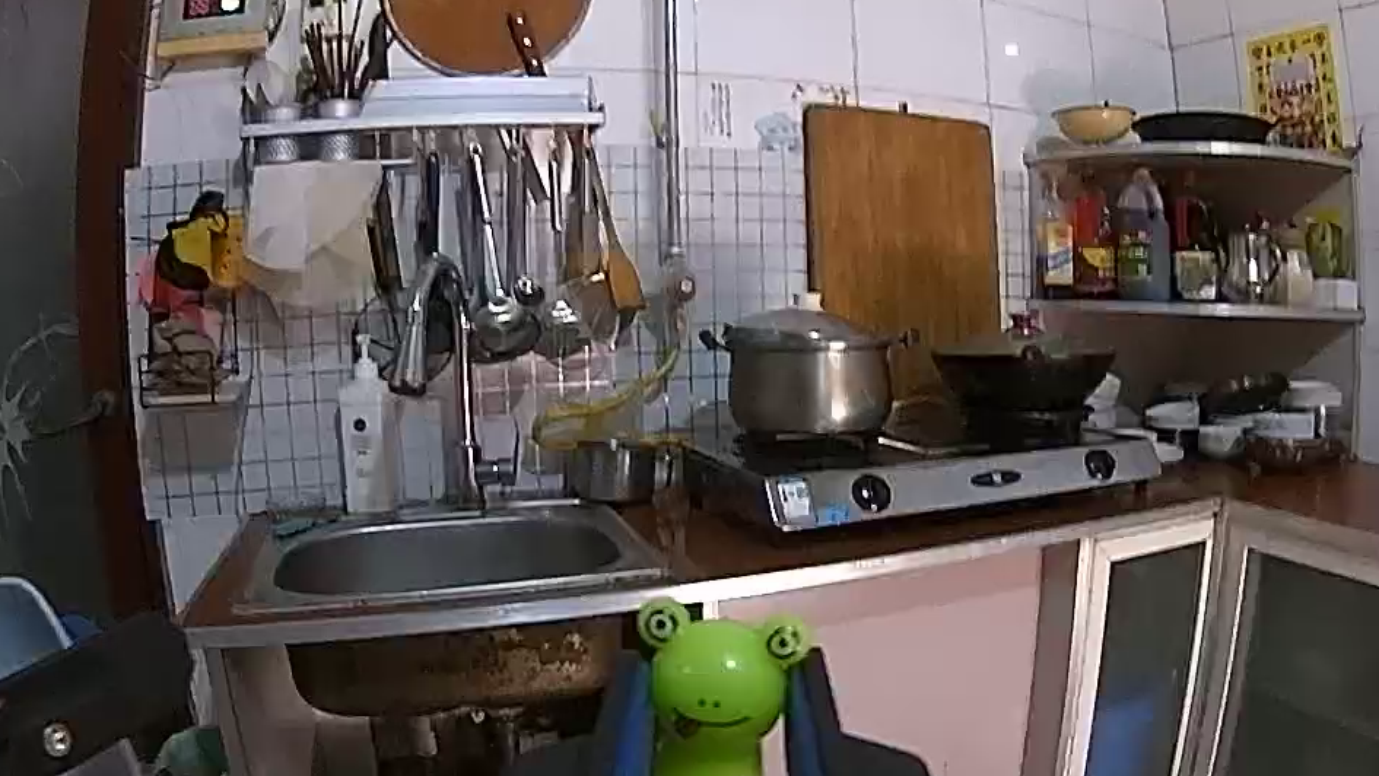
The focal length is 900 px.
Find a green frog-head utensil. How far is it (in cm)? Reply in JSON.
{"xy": [721, 677], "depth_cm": 11.0}
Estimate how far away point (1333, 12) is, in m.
1.451
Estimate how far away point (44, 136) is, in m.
1.173
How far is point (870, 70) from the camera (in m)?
1.659
